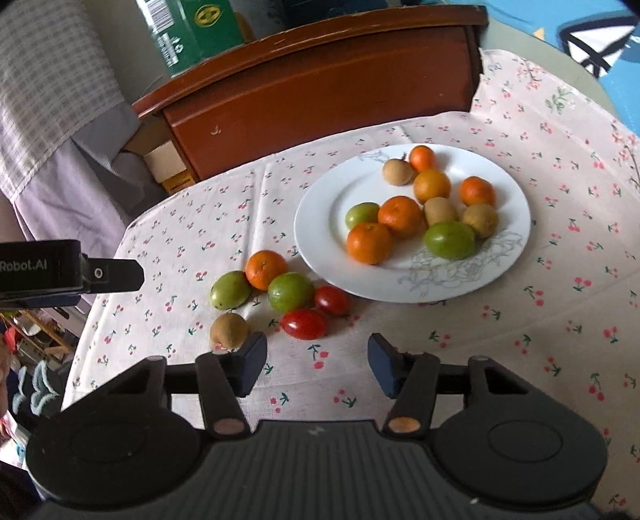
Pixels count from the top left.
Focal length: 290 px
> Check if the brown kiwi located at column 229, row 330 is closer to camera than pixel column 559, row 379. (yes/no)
No.
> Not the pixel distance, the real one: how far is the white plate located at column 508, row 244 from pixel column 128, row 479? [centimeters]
23.0
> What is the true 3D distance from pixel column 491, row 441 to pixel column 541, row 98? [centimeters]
33.3
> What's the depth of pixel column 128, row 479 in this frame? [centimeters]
3.5
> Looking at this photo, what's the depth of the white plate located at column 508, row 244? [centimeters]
18.0
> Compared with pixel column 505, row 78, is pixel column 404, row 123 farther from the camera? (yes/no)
Yes.
